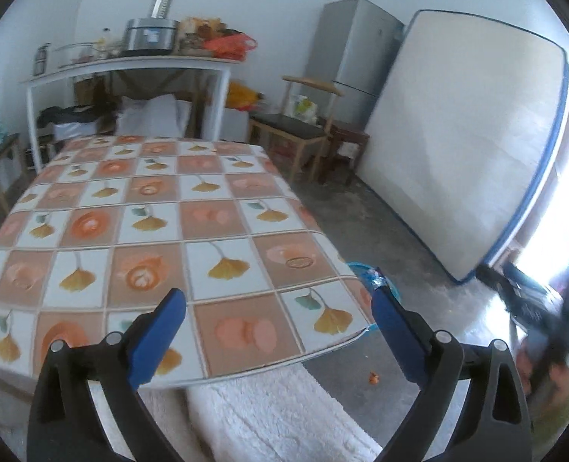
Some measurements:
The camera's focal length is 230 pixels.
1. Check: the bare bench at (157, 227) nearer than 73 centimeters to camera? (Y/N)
Y
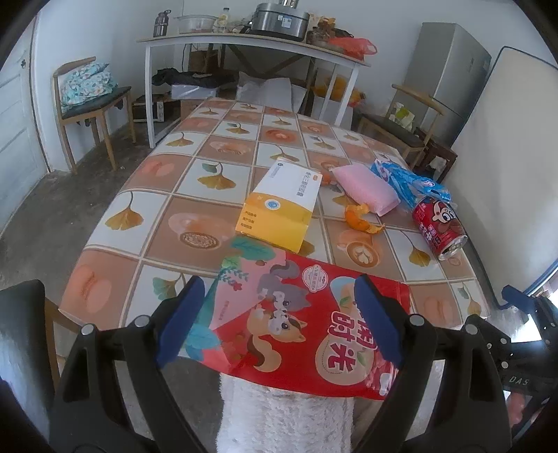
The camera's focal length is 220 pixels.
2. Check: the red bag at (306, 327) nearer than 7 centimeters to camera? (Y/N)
N
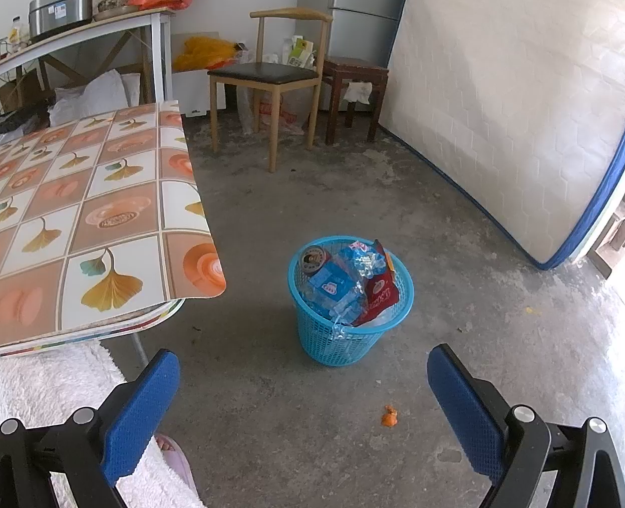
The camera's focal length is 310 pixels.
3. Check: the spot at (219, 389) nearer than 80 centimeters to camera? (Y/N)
Y
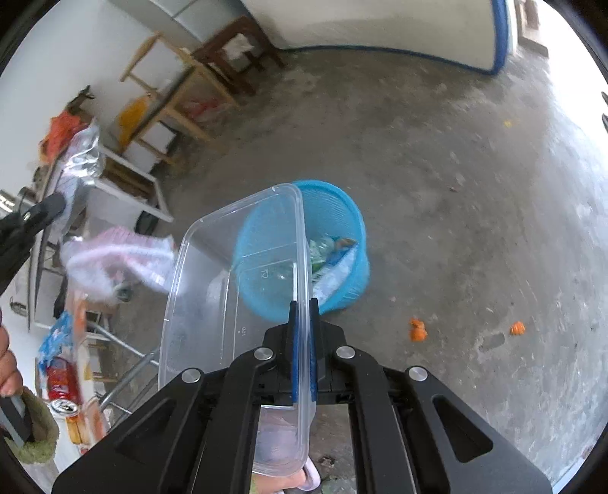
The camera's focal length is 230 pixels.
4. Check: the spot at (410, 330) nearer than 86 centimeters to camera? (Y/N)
Y
